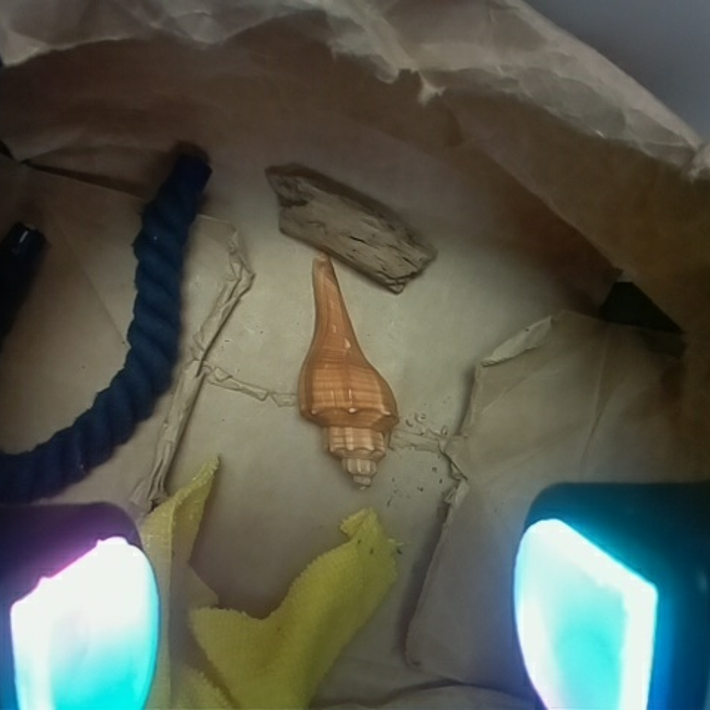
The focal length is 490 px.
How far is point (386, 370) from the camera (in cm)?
18.2
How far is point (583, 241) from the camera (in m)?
0.170
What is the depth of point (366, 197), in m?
0.176
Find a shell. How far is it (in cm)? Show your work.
Position in the image: (345, 388)
Opposite edges: (298, 391), (366, 359)
Size in the image = √((366 - 298)² + (391 - 359)²) = 75 px
Real size ≈ 2.6 cm
Distance = focal length · real size / size in the image = 490 · 2.6 / 75 = 17.0 cm
